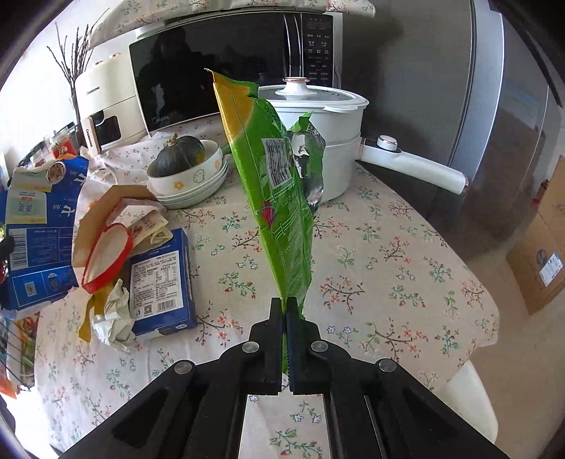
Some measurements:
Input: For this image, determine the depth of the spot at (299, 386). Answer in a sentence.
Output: From the viewpoint of this photo, the spot at (299, 386) is 0.065 metres away.
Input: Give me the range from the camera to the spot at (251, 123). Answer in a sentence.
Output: The spot at (251, 123) lies at roughly 0.079 metres from the camera.
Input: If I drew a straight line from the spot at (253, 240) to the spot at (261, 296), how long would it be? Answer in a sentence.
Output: The spot at (253, 240) and the spot at (261, 296) sit about 0.095 metres from each other.
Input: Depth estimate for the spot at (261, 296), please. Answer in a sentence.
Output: The spot at (261, 296) lies at roughly 0.257 metres from the camera.
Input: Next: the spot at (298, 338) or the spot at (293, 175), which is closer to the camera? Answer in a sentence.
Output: Of the spot at (293, 175) and the spot at (298, 338), the one nearer the lens is the spot at (298, 338).
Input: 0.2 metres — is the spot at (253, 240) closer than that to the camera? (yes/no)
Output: no
